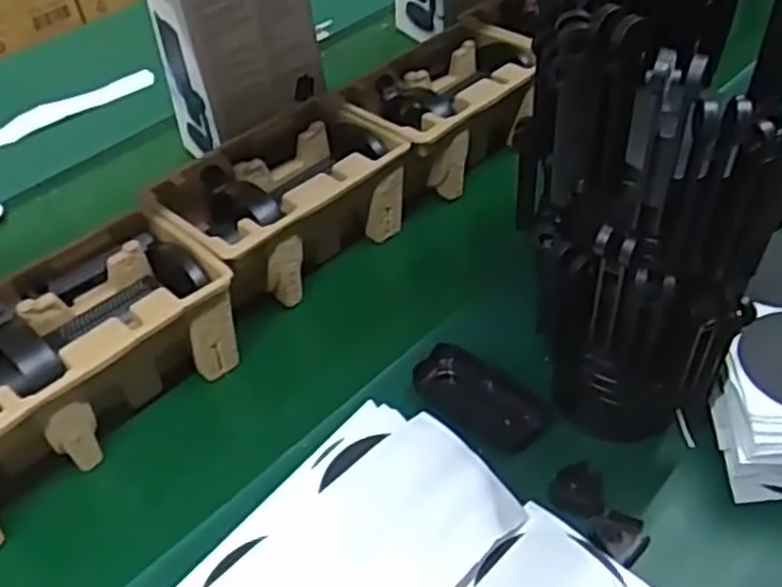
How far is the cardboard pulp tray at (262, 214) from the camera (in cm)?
75.1
